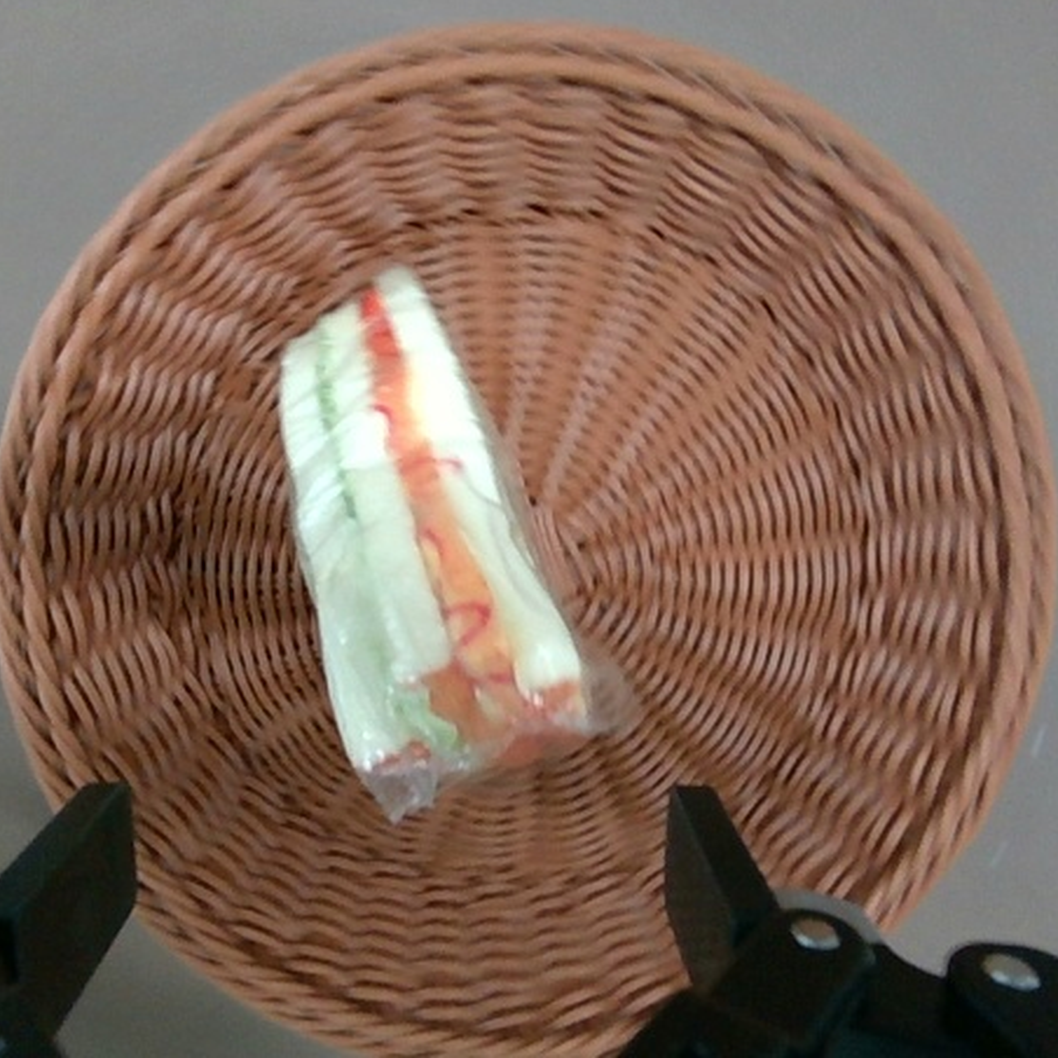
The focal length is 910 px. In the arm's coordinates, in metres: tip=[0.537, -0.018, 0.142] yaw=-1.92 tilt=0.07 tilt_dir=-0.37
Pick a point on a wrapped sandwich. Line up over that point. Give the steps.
Wrapped sandwich: at (422, 558)
Going straight down, the gripper lands at: (410, 777)
Error right in the picture ~ 0.002 m
Error up in the picture ~ 0.039 m
Picture right, in the arm's axes = (cos(yaw), sin(yaw)) = (cos(-1.92), sin(-1.92)) = (-0.342, -0.940)
Picture up, in the arm's axes = (-sin(yaw), cos(yaw)) = (0.940, -0.342)
Move = error right * picture right + error up * picture up = 0.002 * (-0.342, -0.940) + 0.039 * (0.940, -0.342) = (0.036, -0.015) m
New position = tip + move = (0.537, -0.018) + (0.036, -0.015) = (0.573, -0.033) m
Length of the move = sqrt(0.036**2 + (-0.015)**2) = 0.039 m
Lined up before moving (within 0.02 m)? 0.039 >= 0.02, so no
